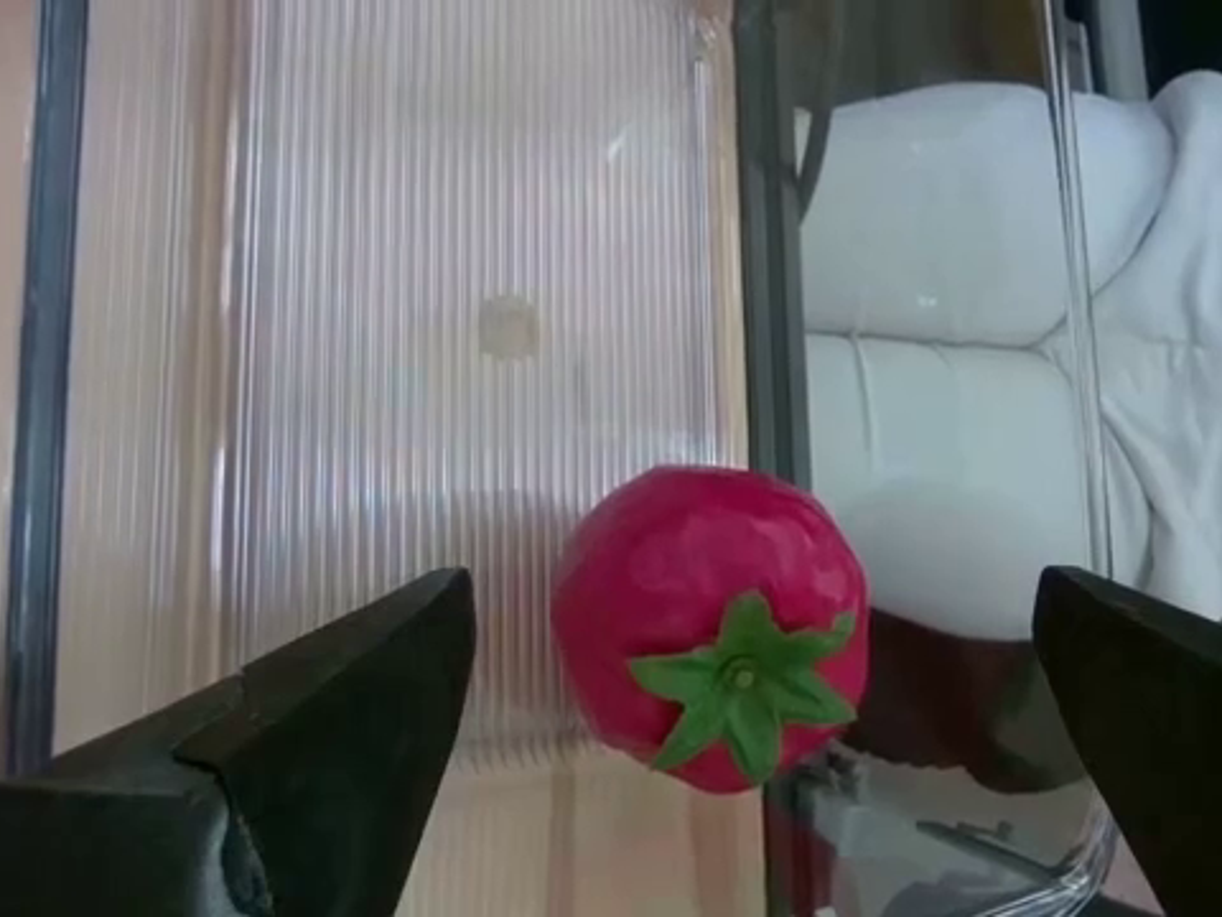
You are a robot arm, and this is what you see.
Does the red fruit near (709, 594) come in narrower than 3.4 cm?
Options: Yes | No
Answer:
No
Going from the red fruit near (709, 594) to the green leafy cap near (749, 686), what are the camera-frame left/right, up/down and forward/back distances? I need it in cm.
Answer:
0.7 cm right, 1.7 cm down, 0.3 cm forward
